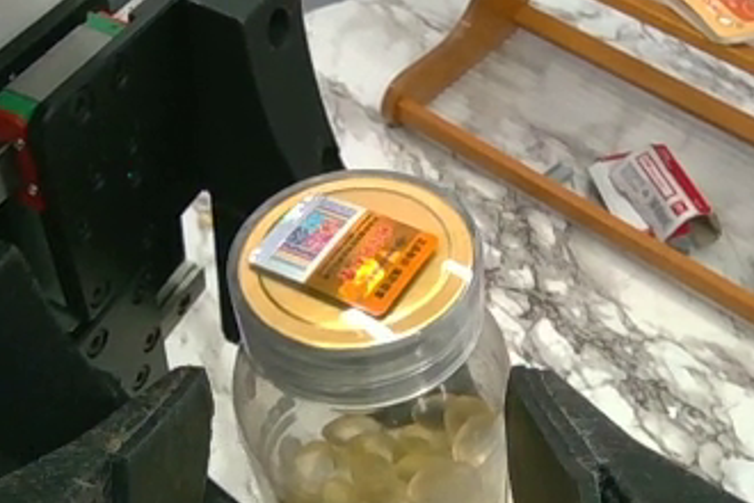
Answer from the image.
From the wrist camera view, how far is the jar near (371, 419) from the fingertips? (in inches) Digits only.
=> 0.5
